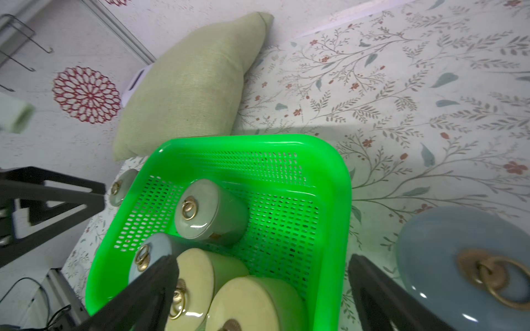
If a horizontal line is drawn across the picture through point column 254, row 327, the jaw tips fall above it.
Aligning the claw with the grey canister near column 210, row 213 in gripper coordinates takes 6.9 cm left and 7.3 cm down.
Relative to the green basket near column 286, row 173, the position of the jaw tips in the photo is lower.
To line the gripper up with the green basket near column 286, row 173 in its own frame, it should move 3.2 cm right and 4.7 cm down.
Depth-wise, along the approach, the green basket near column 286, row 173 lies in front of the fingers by 17.4 cm.
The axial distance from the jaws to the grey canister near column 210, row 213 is 12.3 cm.
